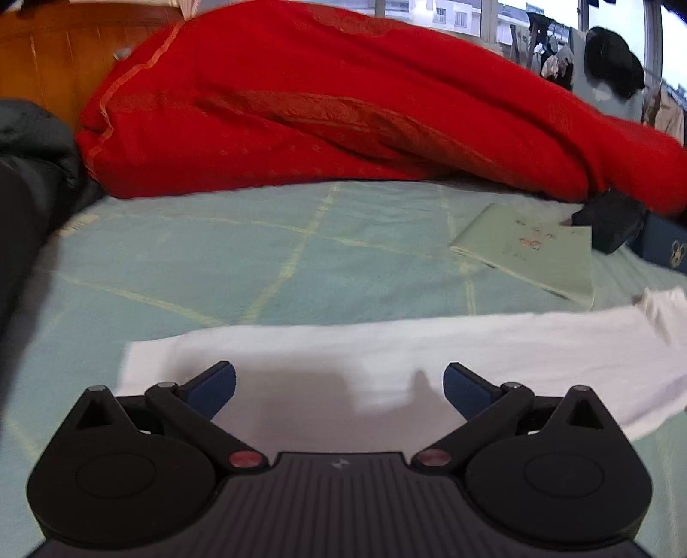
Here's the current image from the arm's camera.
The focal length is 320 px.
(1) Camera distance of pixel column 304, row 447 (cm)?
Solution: 14.8 centimeters
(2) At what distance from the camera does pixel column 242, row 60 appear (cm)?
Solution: 44.2 centimeters
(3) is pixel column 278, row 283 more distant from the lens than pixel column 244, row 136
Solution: No
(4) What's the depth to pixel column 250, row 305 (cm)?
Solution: 23.9 centimeters
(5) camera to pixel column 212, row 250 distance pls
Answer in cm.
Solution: 30.4 centimeters
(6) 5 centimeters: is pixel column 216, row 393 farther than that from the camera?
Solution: Yes
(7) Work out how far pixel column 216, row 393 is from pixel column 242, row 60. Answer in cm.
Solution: 56.8 centimeters
